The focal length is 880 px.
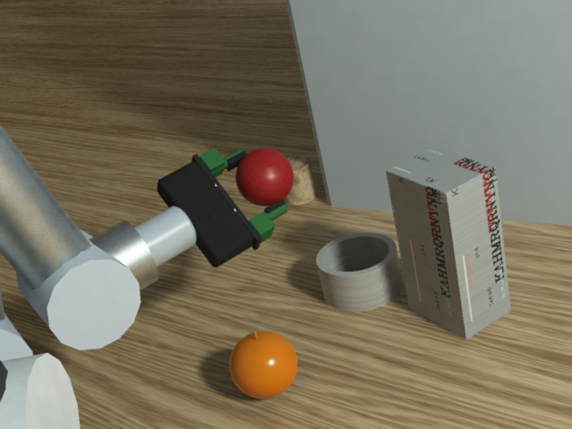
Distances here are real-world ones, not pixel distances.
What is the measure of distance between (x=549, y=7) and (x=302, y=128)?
2.040 ft

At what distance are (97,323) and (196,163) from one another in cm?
20.1

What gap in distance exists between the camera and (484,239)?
0.87 metres

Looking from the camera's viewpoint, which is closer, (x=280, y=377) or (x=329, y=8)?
(x=280, y=377)

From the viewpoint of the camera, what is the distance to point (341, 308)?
3.245ft

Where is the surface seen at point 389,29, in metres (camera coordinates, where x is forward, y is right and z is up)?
(1.037, 0.122, 0.219)

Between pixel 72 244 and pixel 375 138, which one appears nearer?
pixel 72 244

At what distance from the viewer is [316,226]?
1.18 metres

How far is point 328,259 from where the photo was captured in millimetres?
1024

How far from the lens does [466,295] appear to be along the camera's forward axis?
2.879 ft

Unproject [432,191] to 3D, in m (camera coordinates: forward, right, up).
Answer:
(0.837, 0.140, 0.022)

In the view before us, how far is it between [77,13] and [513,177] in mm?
1961

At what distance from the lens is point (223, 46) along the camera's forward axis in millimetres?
2041

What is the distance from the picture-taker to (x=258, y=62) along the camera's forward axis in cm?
187.6

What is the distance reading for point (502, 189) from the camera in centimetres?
106.9

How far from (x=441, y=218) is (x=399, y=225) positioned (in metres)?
0.08

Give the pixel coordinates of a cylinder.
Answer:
(302,181)

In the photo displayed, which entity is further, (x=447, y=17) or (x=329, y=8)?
(x=329, y=8)
